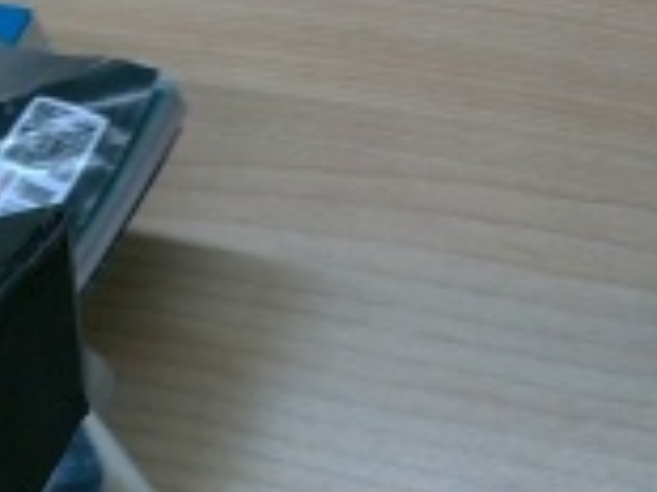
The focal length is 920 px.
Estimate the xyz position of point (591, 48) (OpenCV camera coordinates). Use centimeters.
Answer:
(6.4, -4.8, 21.9)

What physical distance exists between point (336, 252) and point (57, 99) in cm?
7.1

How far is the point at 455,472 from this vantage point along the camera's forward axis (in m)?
0.178

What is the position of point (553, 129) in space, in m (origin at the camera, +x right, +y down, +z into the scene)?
(0.052, -0.027, 0.210)

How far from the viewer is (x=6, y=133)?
6.39 inches

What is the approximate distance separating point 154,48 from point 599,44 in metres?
0.117

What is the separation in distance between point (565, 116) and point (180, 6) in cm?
11.2

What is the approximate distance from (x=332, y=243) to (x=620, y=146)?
69 mm

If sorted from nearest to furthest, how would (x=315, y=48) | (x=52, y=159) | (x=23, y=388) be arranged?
(x=23, y=388) → (x=52, y=159) → (x=315, y=48)

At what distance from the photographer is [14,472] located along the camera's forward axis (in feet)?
0.268

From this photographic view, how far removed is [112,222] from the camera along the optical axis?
16.2 centimetres

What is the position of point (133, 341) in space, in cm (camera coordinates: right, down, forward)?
(-4.3, 2.1, 20.7)

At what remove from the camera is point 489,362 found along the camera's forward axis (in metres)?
0.187

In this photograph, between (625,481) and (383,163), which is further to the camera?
(383,163)

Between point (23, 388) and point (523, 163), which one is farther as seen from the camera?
point (523, 163)

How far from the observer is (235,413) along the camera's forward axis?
7.61 inches

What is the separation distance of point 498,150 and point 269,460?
0.086 meters

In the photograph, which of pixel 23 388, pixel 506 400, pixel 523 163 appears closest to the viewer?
pixel 23 388

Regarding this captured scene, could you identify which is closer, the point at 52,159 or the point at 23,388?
the point at 23,388

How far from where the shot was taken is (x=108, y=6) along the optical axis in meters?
0.260

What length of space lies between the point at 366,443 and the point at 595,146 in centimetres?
8.4

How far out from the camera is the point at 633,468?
0.171m

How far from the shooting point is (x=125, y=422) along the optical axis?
0.649 feet
